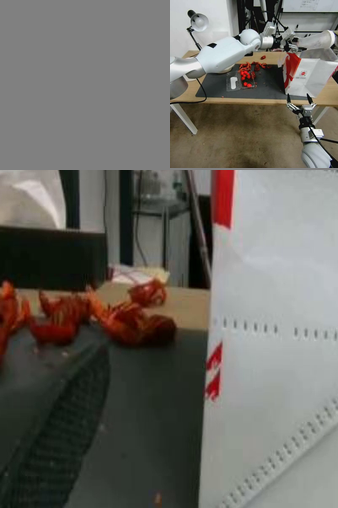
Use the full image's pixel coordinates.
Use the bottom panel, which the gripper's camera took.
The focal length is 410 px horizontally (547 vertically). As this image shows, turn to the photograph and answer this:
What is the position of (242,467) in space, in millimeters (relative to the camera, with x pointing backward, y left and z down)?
(-199, -36, 48)

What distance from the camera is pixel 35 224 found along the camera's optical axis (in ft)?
2.477

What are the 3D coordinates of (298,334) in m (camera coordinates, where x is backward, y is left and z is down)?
(-0.181, -0.059, -0.002)

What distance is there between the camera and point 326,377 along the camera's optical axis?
18.1cm

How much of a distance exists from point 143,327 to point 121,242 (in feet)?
2.768

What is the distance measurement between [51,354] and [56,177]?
35.3 cm

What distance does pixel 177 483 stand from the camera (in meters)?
0.273

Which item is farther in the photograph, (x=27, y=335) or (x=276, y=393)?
(x=27, y=335)

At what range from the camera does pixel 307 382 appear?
0.601 feet

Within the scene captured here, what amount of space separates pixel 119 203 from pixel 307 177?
1141 millimetres

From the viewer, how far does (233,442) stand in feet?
0.651

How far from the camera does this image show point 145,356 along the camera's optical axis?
0.475 m

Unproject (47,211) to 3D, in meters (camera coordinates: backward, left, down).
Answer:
(-0.747, 0.203, -0.164)

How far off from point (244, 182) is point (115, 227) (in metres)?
1.104

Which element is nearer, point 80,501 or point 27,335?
point 80,501

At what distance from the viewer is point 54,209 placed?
75.1 cm

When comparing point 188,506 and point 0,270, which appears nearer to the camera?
point 188,506

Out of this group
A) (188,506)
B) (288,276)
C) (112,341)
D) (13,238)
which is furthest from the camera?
(13,238)

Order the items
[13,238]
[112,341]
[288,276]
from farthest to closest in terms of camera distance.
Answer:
[13,238]
[112,341]
[288,276]

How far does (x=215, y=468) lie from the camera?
0.668ft

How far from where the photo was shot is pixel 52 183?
2.438 ft

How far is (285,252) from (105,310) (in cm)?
39.1

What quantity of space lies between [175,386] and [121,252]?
0.956m
